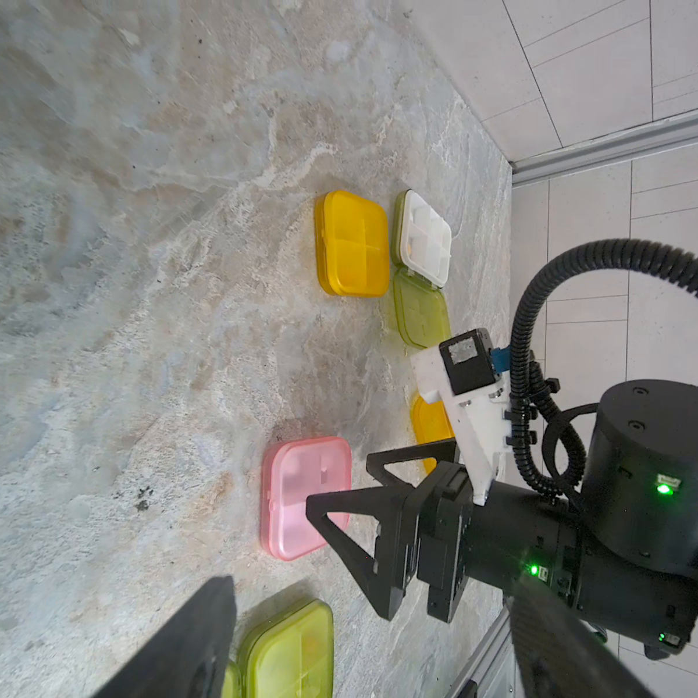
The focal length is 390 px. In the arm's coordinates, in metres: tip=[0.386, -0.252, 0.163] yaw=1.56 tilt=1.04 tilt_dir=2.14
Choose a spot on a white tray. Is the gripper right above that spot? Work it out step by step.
White tray: at (426, 239)
Going straight down, the gripper lands at: (113, 491)
Error right in the image ≈ 0.266 m
Error up in the image ≈ 0.176 m
Image right, in the arm's axes = (cos(yaw), sin(yaw)) = (cos(1.56), sin(1.56)) = (0.011, 1.000)
Image up, in the arm's axes = (-sin(yaw), cos(yaw)) = (-1.000, 0.011)
Move = error right * image right + error up * image up = 0.266 * (0.011, 1.000) + 0.176 * (-1.000, 0.011) = (-0.173, 0.268) m
Goal = tip + move = (0.386, -0.252) + (-0.173, 0.268) = (0.213, 0.016) m
Length of the move = sqrt((-0.173)^2 + 0.268^2) = 0.319 m
Lined up (within 0.02 m)? 0.319 >= 0.02, so no
